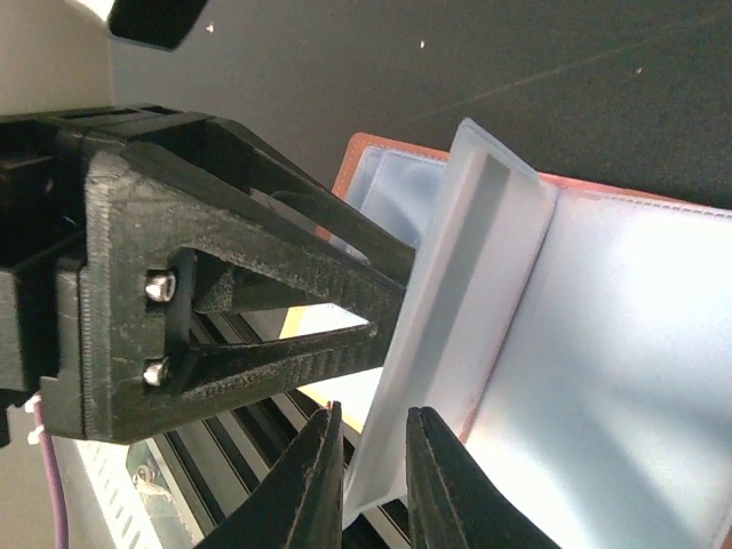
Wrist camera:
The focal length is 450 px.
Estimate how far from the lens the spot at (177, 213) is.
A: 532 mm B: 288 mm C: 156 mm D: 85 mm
D

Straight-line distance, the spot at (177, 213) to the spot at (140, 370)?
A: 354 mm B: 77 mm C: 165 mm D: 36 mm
D

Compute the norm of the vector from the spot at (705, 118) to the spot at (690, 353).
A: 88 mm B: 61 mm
B

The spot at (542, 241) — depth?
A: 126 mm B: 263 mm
A

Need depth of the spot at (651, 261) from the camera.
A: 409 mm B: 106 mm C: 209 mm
B

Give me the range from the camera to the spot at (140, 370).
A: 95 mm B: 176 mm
A

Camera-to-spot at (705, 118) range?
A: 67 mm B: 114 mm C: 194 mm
B

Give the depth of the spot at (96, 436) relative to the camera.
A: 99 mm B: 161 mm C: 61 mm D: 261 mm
A

